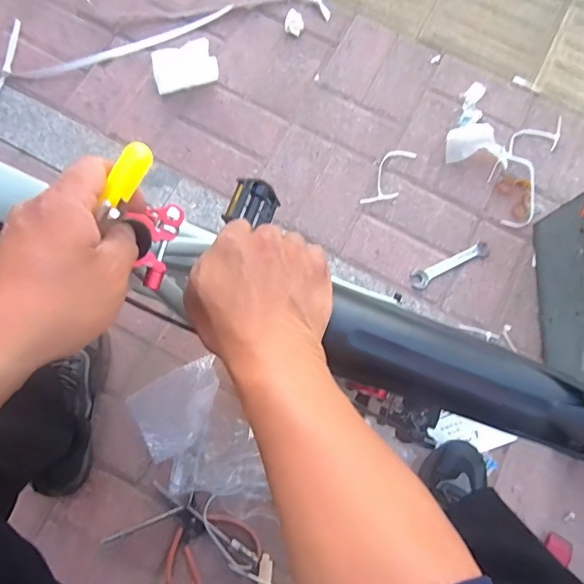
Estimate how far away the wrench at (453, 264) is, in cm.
82.9
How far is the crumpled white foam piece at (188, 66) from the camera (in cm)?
89.2
